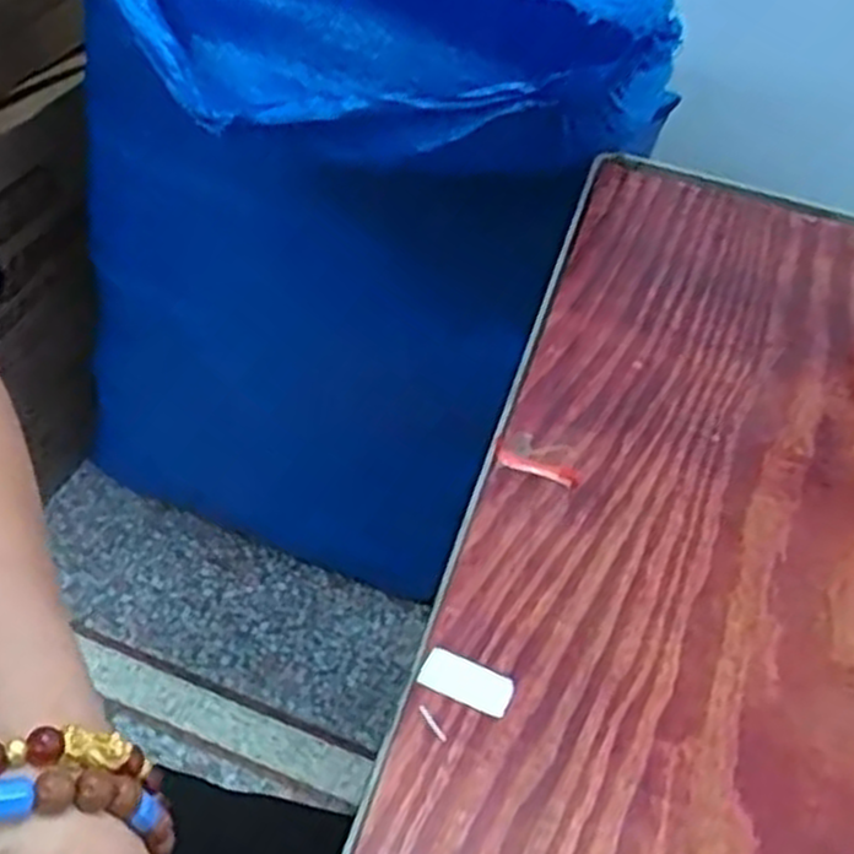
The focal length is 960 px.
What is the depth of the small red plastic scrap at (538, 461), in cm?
43.3
